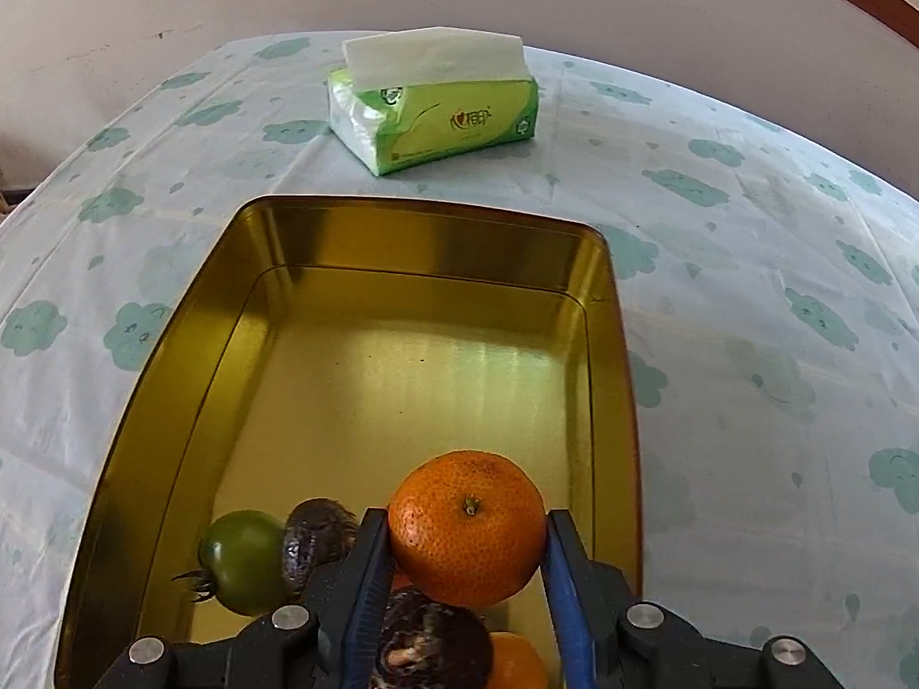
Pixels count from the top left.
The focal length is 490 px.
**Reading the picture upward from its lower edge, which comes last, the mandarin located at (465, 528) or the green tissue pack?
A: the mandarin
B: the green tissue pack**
B

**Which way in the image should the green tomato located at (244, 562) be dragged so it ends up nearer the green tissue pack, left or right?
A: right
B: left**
A

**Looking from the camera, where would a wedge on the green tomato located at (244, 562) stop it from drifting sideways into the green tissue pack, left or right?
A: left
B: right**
B

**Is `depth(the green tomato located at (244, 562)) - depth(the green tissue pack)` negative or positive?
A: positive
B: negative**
B

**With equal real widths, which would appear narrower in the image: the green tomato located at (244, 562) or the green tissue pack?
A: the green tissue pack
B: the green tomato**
A

